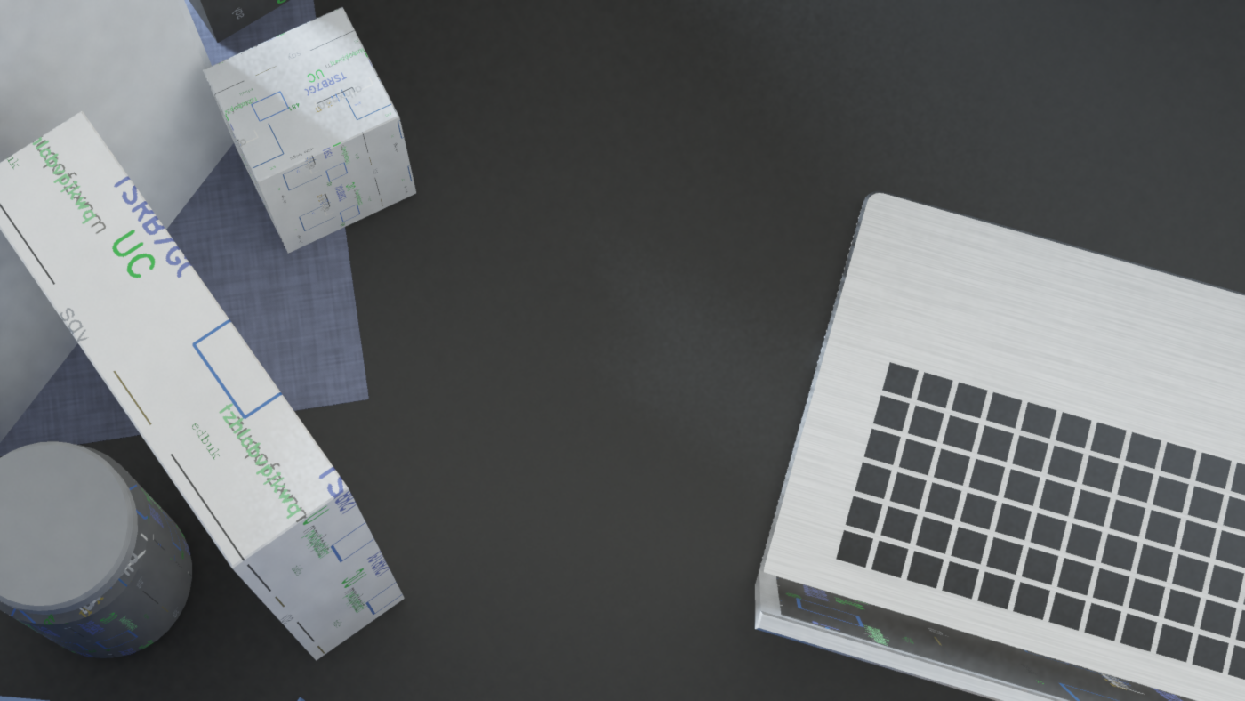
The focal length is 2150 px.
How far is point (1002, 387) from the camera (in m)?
1.14
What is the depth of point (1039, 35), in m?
1.21
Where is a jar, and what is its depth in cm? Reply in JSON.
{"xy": [87, 551], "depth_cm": 98.0}
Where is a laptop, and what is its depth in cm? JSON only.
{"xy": [1018, 470], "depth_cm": 113.1}
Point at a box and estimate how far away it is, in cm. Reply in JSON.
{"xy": [314, 128], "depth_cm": 106.9}
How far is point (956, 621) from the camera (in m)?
1.11
